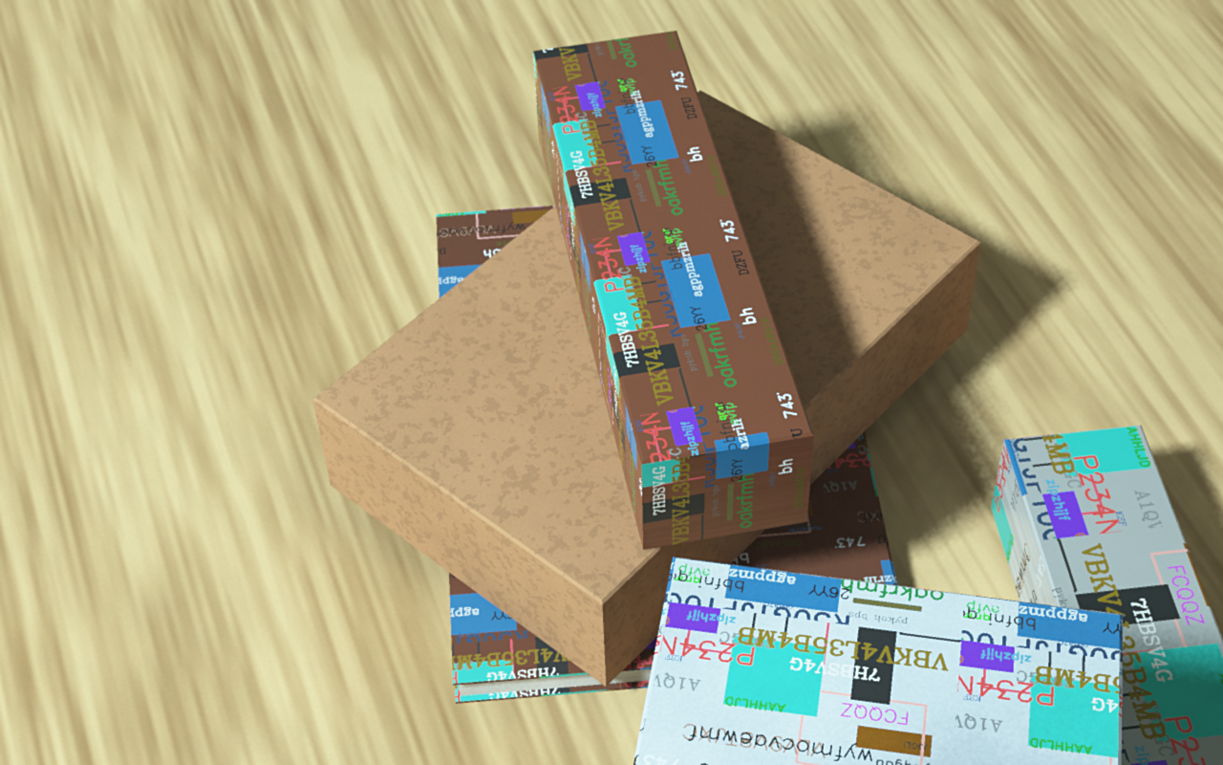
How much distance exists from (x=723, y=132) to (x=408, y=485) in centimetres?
17.7

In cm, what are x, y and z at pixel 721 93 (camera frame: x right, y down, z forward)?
(4.3, -11.4, 79.7)

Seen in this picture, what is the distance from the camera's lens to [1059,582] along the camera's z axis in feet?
1.950

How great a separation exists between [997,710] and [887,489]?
24.6 cm

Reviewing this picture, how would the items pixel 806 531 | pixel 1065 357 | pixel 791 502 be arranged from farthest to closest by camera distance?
pixel 1065 357, pixel 806 531, pixel 791 502

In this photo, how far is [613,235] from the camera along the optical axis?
0.609 metres

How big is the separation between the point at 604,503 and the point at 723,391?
5.4cm

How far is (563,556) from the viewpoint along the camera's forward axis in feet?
1.909

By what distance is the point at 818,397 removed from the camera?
2.034 feet

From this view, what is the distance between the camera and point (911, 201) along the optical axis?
75.4 centimetres

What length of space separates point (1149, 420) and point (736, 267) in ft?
0.567

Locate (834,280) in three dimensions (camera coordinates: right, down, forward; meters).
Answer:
(0.072, -0.033, 0.651)

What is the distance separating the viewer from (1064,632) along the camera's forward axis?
43.4 cm

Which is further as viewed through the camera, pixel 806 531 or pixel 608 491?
pixel 806 531

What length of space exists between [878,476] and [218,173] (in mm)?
282

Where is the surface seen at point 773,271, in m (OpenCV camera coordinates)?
(0.052, -0.036, 0.655)

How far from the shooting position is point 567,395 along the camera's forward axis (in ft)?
2.040

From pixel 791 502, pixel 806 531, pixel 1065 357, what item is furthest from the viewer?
pixel 1065 357

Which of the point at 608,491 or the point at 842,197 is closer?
the point at 608,491

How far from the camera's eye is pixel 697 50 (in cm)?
81.4

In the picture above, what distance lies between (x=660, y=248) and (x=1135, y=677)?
7.27 inches

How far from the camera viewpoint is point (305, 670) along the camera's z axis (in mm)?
624
